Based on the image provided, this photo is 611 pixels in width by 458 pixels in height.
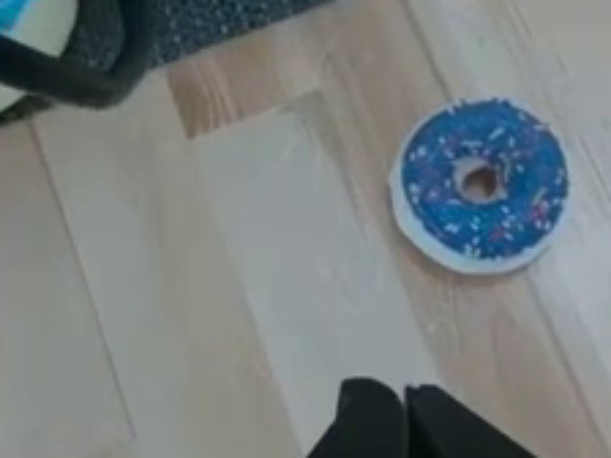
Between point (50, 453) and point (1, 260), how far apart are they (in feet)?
0.200

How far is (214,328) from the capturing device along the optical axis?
258 mm

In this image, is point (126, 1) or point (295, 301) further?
point (126, 1)

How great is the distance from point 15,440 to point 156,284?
2.41 inches

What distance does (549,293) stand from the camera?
250mm

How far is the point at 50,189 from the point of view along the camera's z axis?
27.4cm

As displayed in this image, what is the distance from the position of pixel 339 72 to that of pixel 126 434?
0.125m

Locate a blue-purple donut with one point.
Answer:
(478, 186)

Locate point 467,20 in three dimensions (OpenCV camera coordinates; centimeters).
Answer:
(5.0, -6.4, 27.3)

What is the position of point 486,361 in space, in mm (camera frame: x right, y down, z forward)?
(51, 37, 247)

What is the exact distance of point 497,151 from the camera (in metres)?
0.245

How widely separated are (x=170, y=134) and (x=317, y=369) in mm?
85

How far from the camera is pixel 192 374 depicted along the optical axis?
0.256 m

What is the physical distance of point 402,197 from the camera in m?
0.246

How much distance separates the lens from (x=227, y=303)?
10.22 inches

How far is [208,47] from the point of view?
0.280m

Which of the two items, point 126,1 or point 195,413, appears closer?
point 195,413
